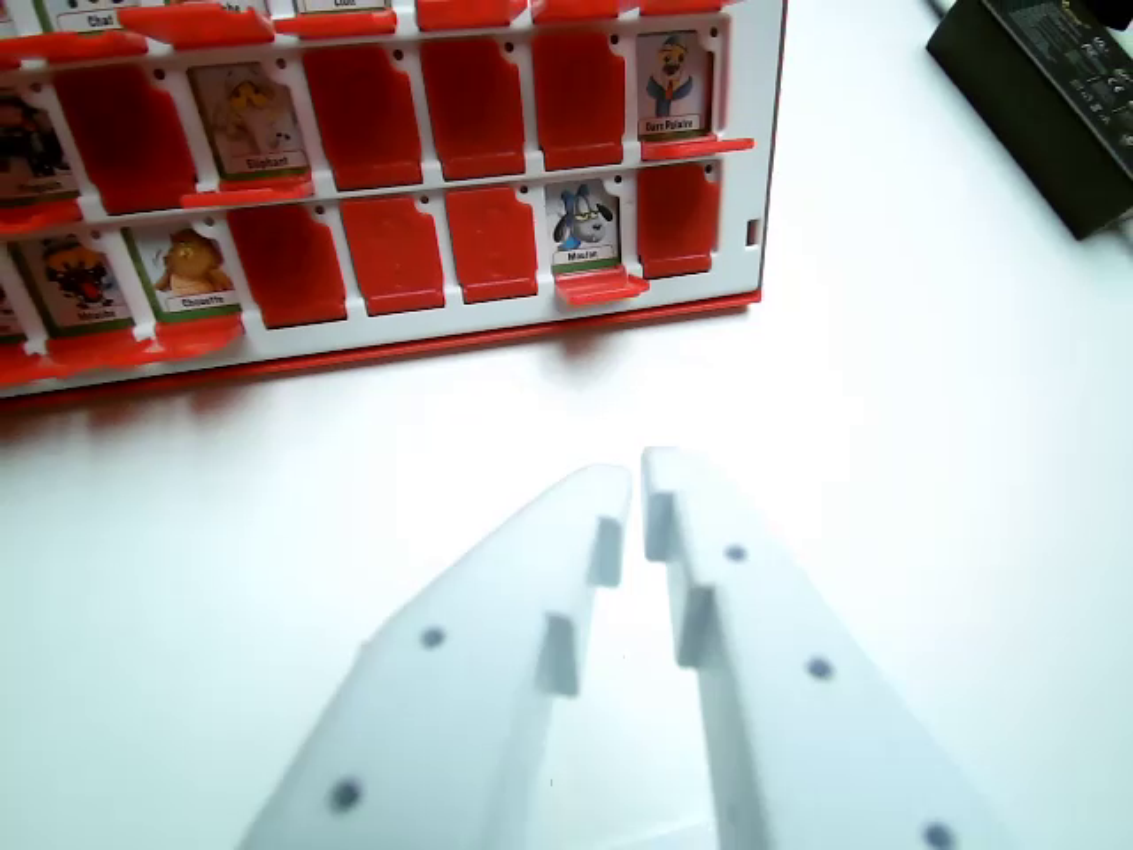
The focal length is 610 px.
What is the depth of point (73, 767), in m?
0.17
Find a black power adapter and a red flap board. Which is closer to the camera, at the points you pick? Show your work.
Black power adapter: at (1040, 69), depth ~ 25.0 cm
Red flap board: at (360, 96), depth ~ 17.3 cm
Compare the depths: 17.3 < 25.0
Closer: red flap board
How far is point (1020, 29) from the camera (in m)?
0.26
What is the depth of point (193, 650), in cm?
17.9
